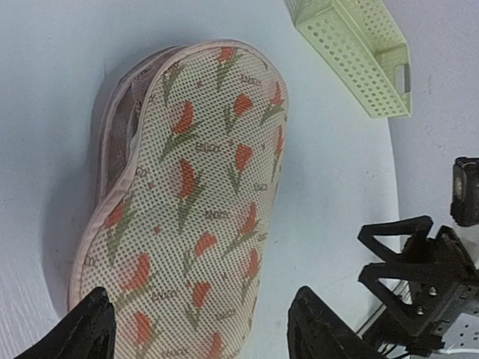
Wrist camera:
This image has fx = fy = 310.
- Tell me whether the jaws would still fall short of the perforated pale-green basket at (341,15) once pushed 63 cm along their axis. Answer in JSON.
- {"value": false}
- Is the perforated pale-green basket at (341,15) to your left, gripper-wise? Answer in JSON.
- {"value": false}
